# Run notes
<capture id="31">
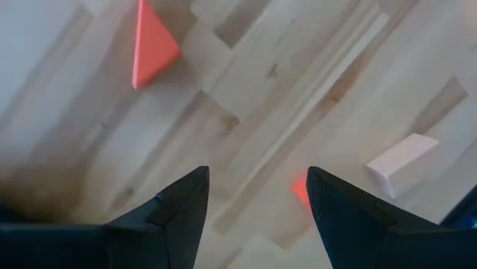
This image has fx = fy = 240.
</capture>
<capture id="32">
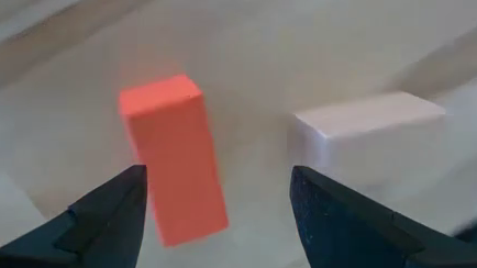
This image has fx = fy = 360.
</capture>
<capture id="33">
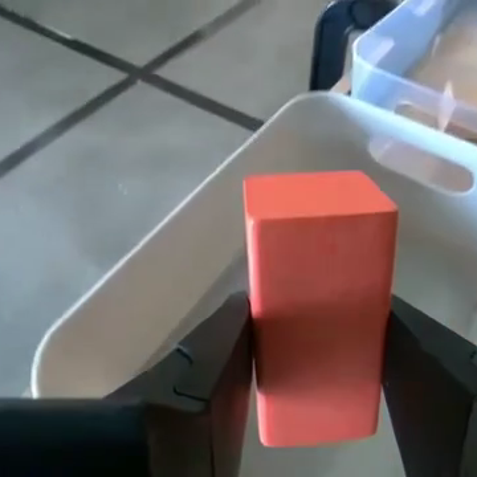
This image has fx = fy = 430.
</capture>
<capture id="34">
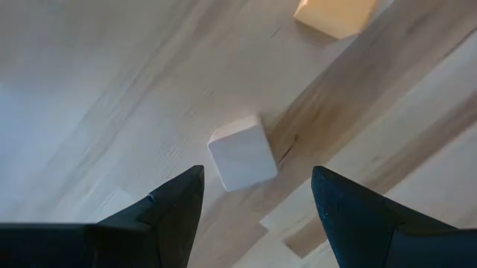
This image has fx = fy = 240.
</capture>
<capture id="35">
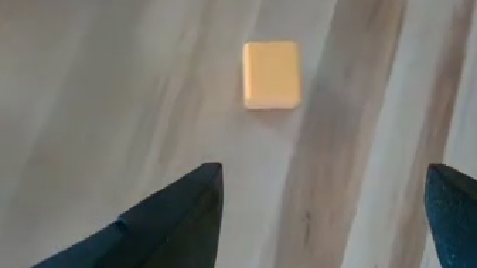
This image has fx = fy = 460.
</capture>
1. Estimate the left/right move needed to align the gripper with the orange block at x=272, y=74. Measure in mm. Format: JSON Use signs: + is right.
{"right_mm": -20}
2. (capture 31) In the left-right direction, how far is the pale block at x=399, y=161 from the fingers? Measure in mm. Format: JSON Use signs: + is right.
{"right_mm": 137}
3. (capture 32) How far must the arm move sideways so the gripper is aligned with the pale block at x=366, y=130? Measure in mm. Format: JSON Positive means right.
{"right_mm": 60}
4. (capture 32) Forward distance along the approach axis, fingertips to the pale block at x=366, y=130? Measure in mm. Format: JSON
{"answer_mm": 38}
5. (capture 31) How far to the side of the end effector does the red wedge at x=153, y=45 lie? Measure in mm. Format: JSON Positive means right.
{"right_mm": -67}
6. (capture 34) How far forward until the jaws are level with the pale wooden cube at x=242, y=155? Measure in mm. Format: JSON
{"answer_mm": 15}
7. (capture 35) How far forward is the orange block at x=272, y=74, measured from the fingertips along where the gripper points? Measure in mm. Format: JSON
{"answer_mm": 133}
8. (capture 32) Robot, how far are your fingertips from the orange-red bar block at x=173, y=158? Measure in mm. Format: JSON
{"answer_mm": 27}
